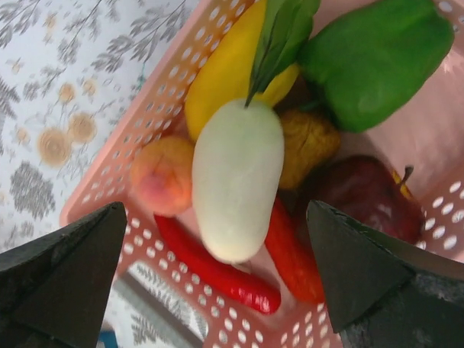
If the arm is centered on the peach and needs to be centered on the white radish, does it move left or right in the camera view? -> right
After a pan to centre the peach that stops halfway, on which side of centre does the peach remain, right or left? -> left
